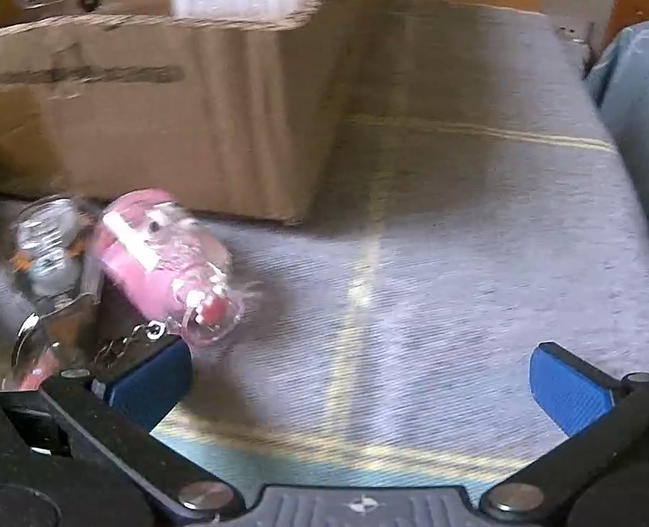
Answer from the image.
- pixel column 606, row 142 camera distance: 8.7 inches
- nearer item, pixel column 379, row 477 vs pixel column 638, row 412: pixel column 638, row 412
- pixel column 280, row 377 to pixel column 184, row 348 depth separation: 1.2 inches
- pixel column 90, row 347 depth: 6.1 inches
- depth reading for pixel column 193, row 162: 6.6 inches
